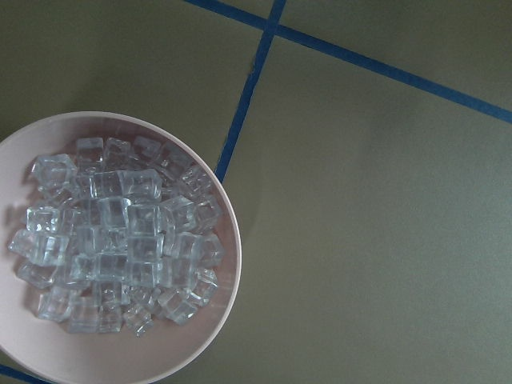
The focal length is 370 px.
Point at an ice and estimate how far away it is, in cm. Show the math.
Pixel: (40, 276)
Opposite edges: (17, 271), (53, 279)
Span in the image = √((53 − 17)² + (279 − 271)²) = 37 px
True span ≈ 3.0 cm
Depth = focal length × true span ÷ span in the image = 370 × 3.0 ÷ 37 = 30.0 cm
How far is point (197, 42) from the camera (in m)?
0.337
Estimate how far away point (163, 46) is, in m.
0.337
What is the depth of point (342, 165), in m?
0.351
